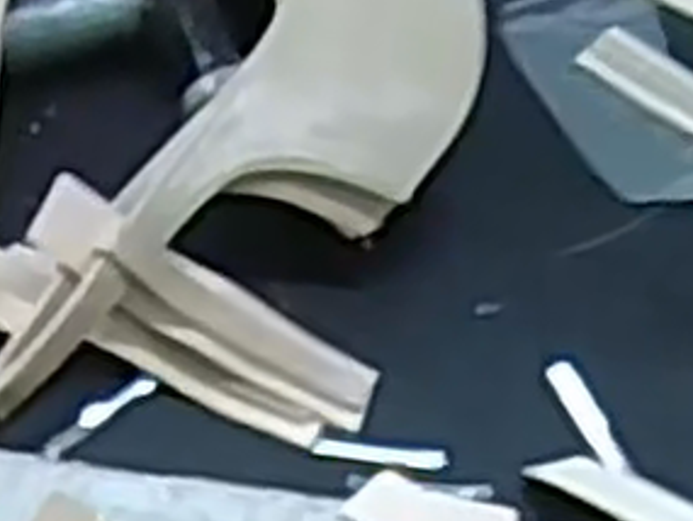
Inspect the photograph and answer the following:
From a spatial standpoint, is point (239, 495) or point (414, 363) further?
point (414, 363)

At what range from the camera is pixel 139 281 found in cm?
42.6

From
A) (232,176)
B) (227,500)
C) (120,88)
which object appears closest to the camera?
(227,500)

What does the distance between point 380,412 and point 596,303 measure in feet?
0.239

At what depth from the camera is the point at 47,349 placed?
0.417 metres

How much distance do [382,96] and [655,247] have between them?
0.087 meters

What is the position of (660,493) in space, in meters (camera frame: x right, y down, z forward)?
(0.071, 0.053, 0.421)

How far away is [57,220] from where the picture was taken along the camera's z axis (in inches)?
16.72

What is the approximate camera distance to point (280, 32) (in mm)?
474

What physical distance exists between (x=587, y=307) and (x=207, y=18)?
0.128 metres

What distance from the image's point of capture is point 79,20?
19.46 inches

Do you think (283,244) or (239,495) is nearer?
(239,495)

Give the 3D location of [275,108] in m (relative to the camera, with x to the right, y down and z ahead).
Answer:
(-0.018, -0.038, 0.459)

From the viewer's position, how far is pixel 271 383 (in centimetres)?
43.6

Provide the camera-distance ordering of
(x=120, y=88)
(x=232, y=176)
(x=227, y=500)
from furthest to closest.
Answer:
(x=120, y=88) > (x=232, y=176) > (x=227, y=500)

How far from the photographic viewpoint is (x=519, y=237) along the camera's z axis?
1.617ft

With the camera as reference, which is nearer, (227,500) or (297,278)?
(227,500)

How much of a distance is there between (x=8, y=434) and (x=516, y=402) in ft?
0.409

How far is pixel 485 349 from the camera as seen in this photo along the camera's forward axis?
46.6 centimetres

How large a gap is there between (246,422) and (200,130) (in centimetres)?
7.4

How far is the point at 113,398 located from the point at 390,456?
67 millimetres

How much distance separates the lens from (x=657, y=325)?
1.572 feet

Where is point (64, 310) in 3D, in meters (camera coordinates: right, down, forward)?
(-0.066, 0.012, 0.421)
